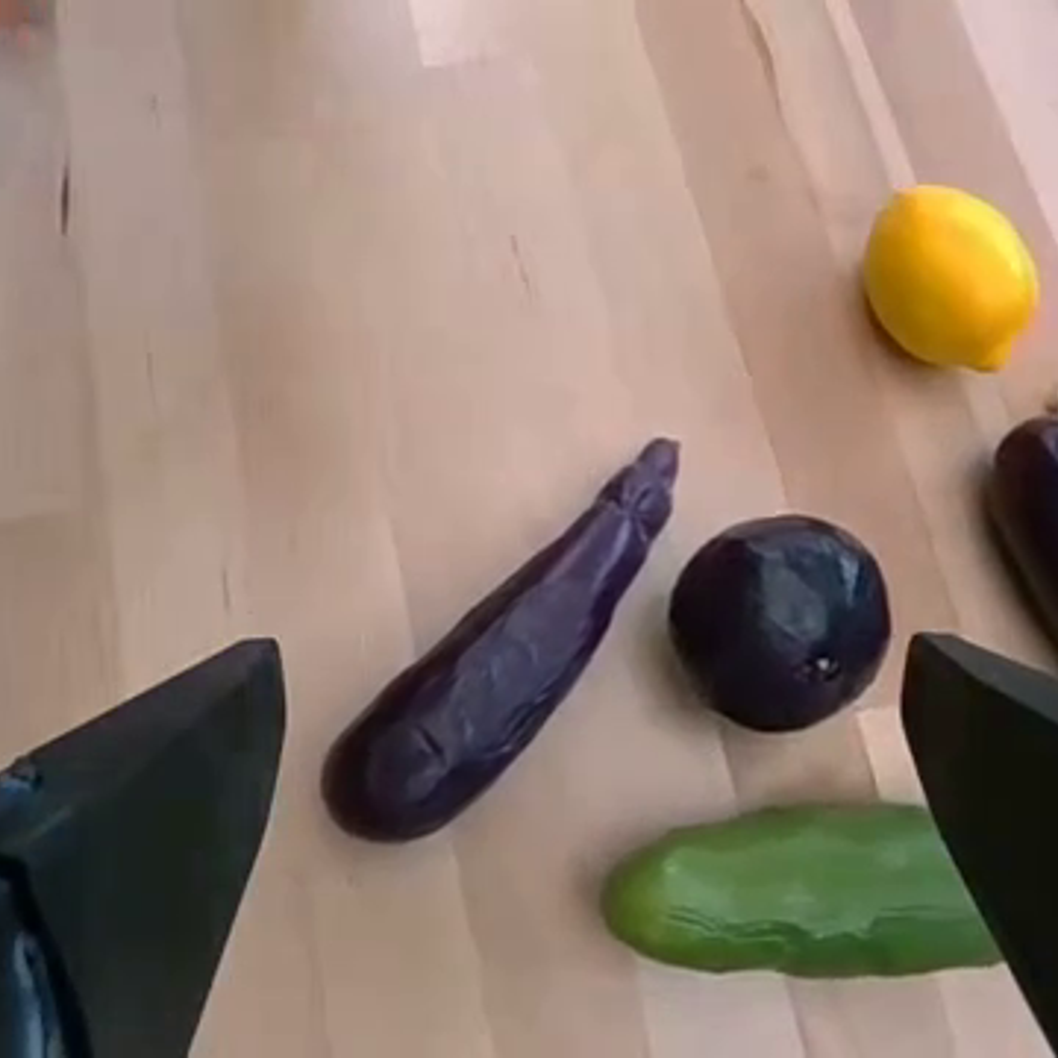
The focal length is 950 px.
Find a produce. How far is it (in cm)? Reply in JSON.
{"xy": [777, 601], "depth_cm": 28.1}
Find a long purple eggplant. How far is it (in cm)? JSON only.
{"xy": [456, 715], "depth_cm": 28.2}
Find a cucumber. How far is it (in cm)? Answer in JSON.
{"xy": [797, 891], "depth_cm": 26.9}
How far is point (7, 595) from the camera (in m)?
0.317
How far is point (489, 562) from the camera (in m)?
0.330
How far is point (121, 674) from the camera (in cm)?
31.1
